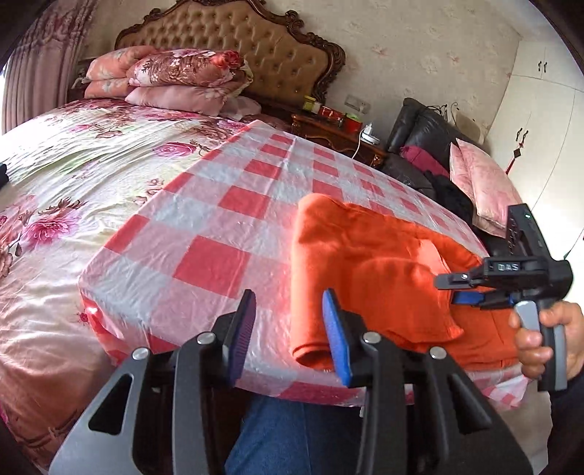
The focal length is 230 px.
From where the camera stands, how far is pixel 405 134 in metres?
1.198

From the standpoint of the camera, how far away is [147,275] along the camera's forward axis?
0.161 metres

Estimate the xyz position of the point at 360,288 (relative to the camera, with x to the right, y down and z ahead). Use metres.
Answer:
(0.071, 0.049, 0.219)

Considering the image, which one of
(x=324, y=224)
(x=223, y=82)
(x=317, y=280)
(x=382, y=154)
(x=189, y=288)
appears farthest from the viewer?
(x=382, y=154)

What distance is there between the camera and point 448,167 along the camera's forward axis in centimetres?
109.1

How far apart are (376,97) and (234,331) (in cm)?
176.5

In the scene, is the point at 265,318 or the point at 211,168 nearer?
the point at 265,318

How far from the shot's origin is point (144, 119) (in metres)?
0.774

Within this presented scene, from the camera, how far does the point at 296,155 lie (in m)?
0.484

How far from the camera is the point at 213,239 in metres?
0.218

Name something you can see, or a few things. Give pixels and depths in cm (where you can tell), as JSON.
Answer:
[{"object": "red-and-white checked cloth", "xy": [226, 234], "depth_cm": 23.0}, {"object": "padded headboard", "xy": [251, 40]}, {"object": "nightstand", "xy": [336, 133], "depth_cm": 113.1}, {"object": "floral bed", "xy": [73, 175]}, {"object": "orange pants", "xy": [368, 277], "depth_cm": 23.2}]

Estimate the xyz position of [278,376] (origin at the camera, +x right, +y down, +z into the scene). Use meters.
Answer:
(-0.009, 0.100, 0.144)

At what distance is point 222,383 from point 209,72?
4.043 feet

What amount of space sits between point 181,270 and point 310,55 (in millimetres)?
1624

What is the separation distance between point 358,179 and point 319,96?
1.195m

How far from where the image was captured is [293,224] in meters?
0.278

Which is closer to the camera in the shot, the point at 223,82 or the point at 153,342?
the point at 153,342

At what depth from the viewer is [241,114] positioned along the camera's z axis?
1110 mm
